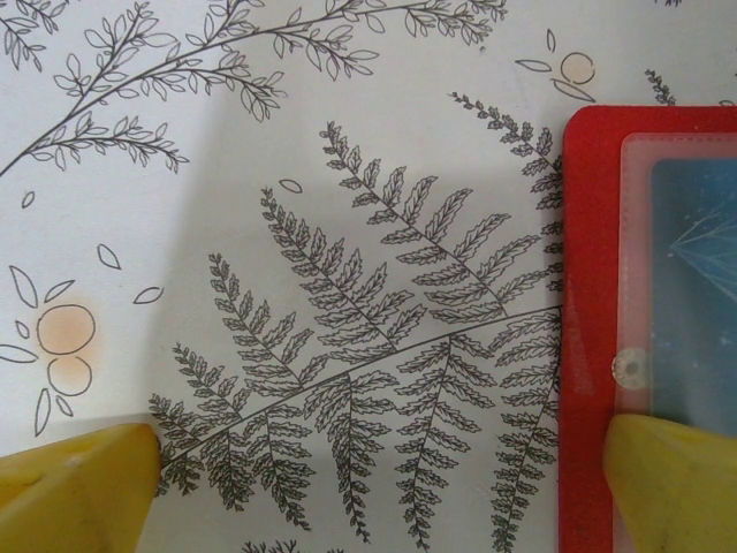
Estimate depth: the spot at <705, 452>. -> 2.8 inches
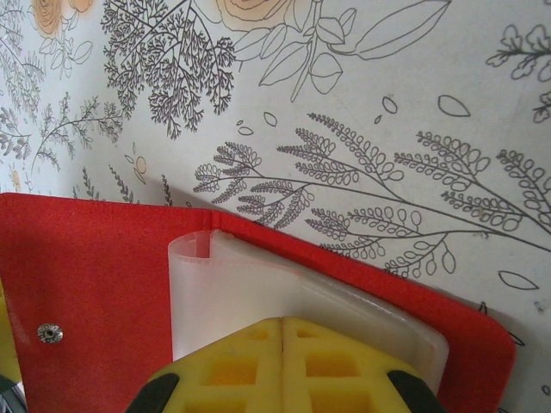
Estimate depth: the spot at <194, 344>. -> 4.5 inches
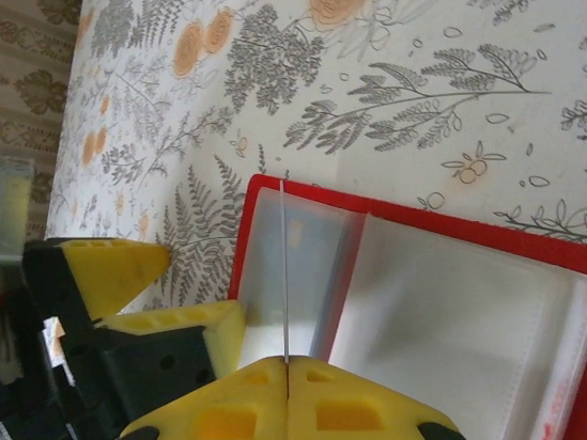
Estimate depth: the spot at <228, 336>. -> 6.8 inches
